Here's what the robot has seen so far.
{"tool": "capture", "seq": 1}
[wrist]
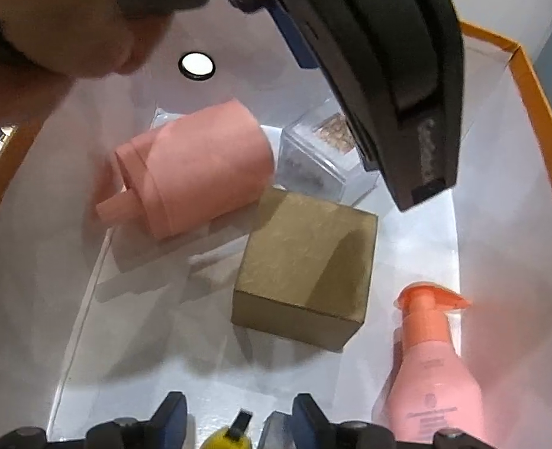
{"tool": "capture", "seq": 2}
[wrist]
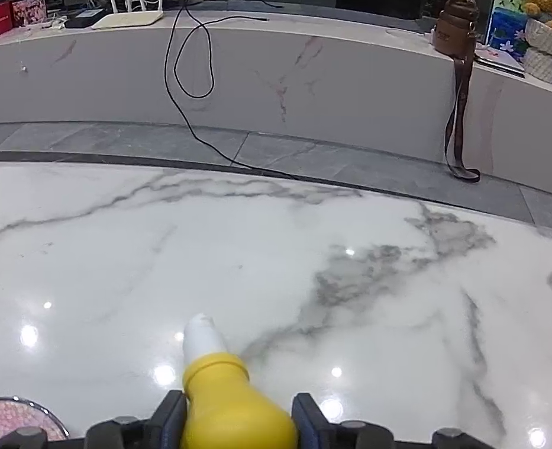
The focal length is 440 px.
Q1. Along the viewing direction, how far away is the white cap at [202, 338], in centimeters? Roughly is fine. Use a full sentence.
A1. The range from the camera to the white cap at [202, 338] is 16 cm.

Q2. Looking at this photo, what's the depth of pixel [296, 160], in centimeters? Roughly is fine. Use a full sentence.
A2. Measured from the camera, pixel [296, 160] is 110 cm away.

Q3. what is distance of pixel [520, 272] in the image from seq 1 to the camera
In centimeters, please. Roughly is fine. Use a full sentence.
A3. The camera sees pixel [520, 272] in the image from seq 1 at a depth of 18 cm.

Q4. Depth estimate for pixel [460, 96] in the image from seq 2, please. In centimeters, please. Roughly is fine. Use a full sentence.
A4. Pixel [460, 96] in the image from seq 2 has a depth from the camera of 100 cm.

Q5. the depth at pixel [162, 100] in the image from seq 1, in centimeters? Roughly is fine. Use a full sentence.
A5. Relative to the camera, pixel [162, 100] in the image from seq 1 sits at a depth of 27 cm.

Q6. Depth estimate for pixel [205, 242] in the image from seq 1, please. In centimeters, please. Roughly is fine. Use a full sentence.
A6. Looking through the camera, pixel [205, 242] in the image from seq 1 is about 23 cm away.

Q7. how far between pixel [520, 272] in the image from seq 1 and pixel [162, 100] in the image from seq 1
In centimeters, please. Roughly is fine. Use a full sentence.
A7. The vector from pixel [520, 272] in the image from seq 1 to pixel [162, 100] in the image from seq 1 has a length of 23 cm.

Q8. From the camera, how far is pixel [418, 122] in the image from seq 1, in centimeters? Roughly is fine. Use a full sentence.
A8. Along the camera's viewing axis, pixel [418, 122] in the image from seq 1 is 8 cm out.

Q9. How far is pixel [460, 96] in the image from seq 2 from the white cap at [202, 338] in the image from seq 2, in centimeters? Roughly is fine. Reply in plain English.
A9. Straight-line distance, pixel [460, 96] in the image from seq 2 to the white cap at [202, 338] in the image from seq 2: 104 cm.

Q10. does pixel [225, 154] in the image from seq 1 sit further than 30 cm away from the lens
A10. no

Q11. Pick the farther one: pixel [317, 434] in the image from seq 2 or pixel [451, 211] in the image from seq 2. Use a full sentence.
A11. Looking at pixel [317, 434] in the image from seq 2 and pixel [451, 211] in the image from seq 2, the one further back is pixel [451, 211] in the image from seq 2.

